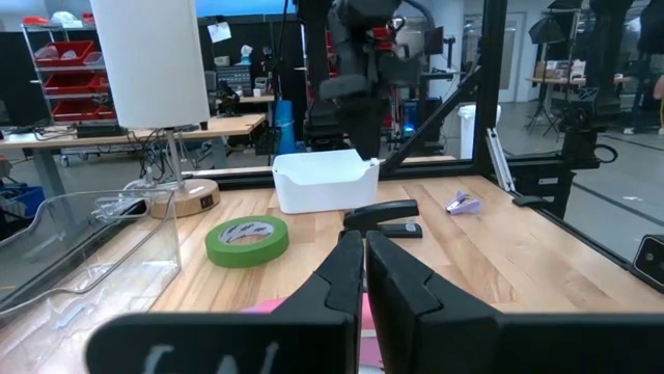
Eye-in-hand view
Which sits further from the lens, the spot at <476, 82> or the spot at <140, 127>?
Looks like the spot at <476, 82>.
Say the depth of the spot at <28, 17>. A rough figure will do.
I'd estimate 4.2 m.
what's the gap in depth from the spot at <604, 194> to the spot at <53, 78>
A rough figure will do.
The spot at <53, 78> is farther by 1.6 m.
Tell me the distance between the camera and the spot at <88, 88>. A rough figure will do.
Close to 4.3 m.
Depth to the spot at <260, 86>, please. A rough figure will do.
About 4.6 m from the camera.
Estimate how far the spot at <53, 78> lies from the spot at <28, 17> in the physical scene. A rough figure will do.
Estimated: 0.8 m.
